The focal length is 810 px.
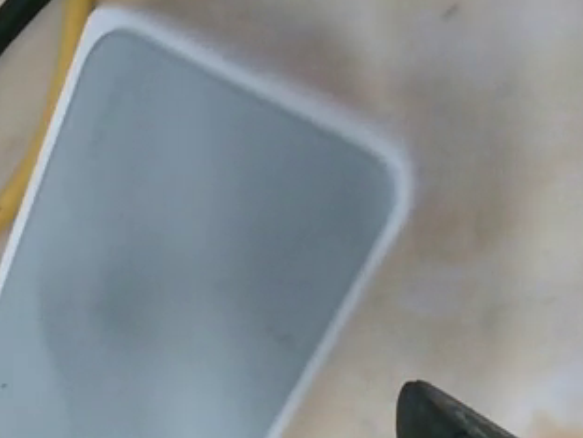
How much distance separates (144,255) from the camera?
0.161 m

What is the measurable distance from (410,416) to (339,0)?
8.1 centimetres

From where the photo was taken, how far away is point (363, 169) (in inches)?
5.81

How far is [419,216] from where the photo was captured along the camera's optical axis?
17.0 cm

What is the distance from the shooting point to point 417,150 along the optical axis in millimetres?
167

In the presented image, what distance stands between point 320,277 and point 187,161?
0.110 ft

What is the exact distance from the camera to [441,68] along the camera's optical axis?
0.534 ft

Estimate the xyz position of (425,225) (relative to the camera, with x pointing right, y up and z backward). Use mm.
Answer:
(27, -2, -170)

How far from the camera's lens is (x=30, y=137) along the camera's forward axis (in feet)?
0.604

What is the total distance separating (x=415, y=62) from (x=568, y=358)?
0.067 metres

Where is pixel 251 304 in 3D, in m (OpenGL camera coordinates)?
(-0.008, -0.017, -0.158)

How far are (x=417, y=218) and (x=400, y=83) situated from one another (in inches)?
1.07

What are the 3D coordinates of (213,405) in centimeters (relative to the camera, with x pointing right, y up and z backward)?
(-1.6, -3.9, -16.4)

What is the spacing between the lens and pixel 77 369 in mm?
170

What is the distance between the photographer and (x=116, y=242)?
6.35 inches

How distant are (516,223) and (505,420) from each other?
0.043 m

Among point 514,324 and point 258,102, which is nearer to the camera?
point 258,102

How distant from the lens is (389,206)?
0.486 ft

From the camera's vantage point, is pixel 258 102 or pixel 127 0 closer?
pixel 258 102
